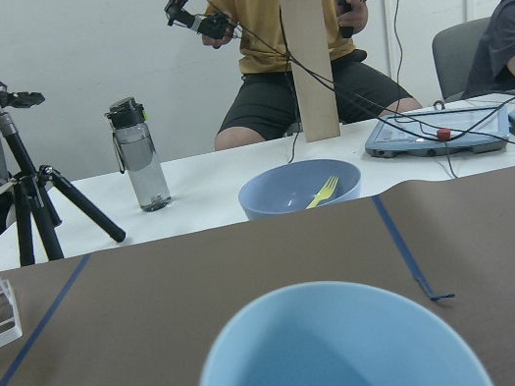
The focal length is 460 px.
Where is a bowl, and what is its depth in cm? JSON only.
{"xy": [283, 190], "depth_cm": 79.0}
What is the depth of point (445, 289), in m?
0.42
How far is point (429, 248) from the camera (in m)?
0.48
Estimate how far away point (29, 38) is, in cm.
215.4
